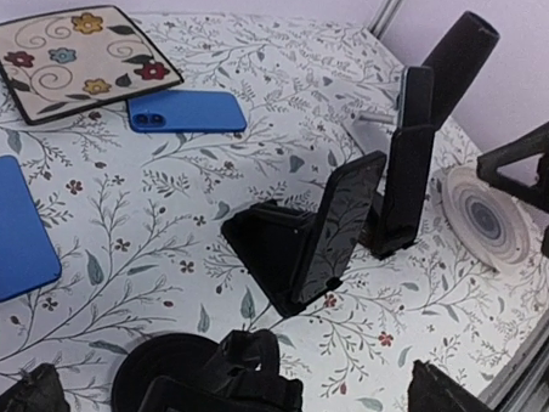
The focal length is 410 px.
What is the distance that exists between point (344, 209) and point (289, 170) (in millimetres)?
190

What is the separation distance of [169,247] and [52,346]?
14.2 cm

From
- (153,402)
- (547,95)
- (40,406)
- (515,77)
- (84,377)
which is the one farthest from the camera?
(515,77)

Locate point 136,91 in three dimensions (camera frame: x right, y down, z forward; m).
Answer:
(-0.163, -0.135, 0.459)

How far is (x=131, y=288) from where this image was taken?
13.29 inches

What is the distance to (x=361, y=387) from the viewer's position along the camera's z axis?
364 mm

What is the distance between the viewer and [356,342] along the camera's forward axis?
39.2 cm

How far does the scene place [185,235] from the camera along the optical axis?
15.36 inches

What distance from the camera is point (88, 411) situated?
26.3 centimetres

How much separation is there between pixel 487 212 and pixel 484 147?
0.237m

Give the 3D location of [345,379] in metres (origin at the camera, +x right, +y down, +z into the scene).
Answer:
(0.068, 0.162, 0.363)

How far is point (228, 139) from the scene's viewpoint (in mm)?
492

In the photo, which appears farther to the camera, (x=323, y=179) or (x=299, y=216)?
(x=323, y=179)

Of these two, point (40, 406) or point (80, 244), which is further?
point (80, 244)

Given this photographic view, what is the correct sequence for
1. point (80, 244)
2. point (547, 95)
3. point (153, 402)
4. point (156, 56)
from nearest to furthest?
point (153, 402), point (80, 244), point (156, 56), point (547, 95)

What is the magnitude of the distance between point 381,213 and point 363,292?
0.086m

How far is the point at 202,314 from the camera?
350 mm

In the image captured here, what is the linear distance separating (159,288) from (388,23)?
83.2cm

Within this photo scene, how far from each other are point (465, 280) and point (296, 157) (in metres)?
0.277

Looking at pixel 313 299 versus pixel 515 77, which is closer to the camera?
pixel 313 299

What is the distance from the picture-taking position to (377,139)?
1.996 ft

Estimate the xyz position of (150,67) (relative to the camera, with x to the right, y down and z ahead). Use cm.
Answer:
(-16.0, -17.9, 49.9)

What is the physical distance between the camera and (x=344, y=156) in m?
0.560
